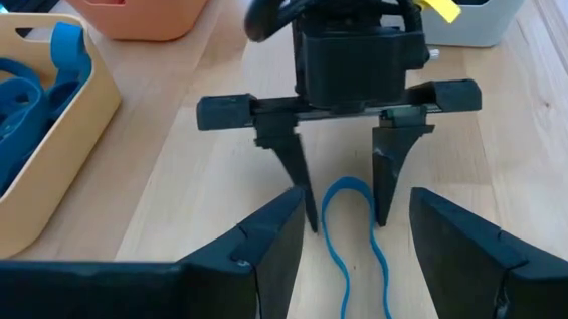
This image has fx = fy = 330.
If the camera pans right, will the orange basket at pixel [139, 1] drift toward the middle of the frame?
no

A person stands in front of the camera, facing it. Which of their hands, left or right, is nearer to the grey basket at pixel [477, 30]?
left

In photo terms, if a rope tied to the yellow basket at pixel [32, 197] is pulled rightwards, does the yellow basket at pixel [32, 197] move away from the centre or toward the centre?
toward the centre

